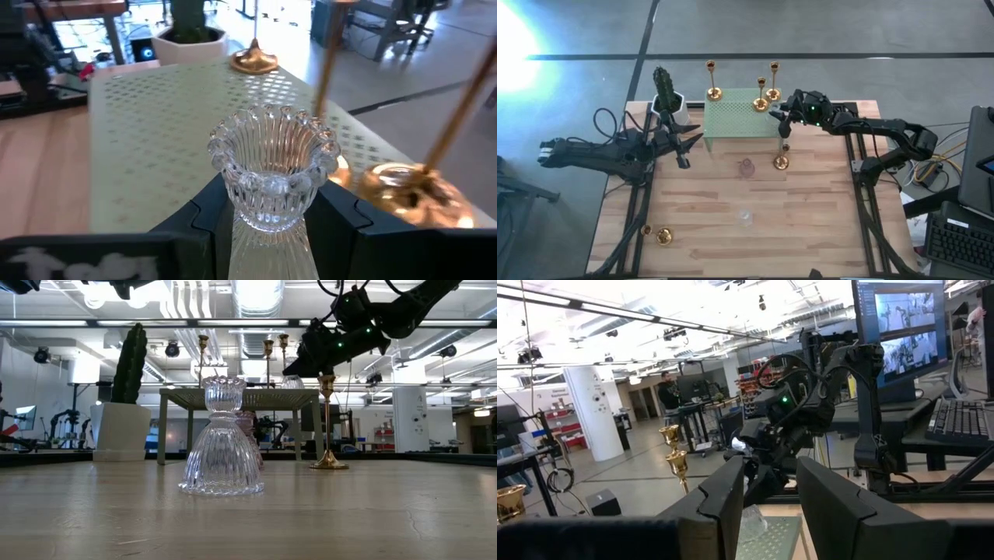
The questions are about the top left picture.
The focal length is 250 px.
<question>Which is farther away in this picture, the surface at <337, 63> or the surface at <40, 203>?</question>
<answer>surface at <337, 63></answer>
<question>checking depth order, the surface at <373, 183> or the surface at <283, 145> nearer the camera?</question>
<answer>surface at <283, 145></answer>
<question>Which is closer to the camera if you compare the surface at <383, 28> and the surface at <369, 209>?</question>
<answer>surface at <369, 209></answer>
<question>Distance of the surface at <366, 175> from the lens in centimetres?</question>
<answer>17.4</answer>
